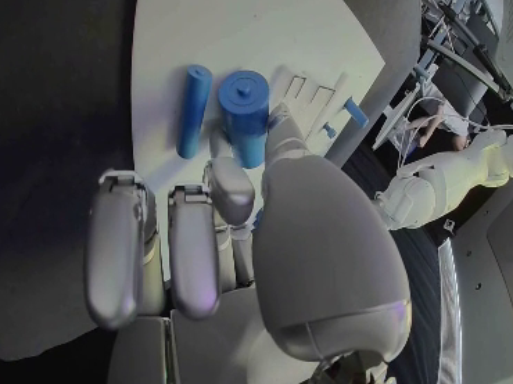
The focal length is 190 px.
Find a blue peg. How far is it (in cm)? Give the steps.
Pixel: (193, 110)
Opposite edges: (185, 158), (201, 67)
Apparent size = sqrt((201 - 185)^2 + (158 - 67)^2) = 92 px
Real size: about 4.9 cm
Depth = focal length * real size / apparent size = 190 * 4.9 / 92 = 10.1 cm
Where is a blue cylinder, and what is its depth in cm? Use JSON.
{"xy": [247, 115], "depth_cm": 10.6}
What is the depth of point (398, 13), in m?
0.199
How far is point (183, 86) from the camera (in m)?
0.099
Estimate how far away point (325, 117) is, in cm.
24.6
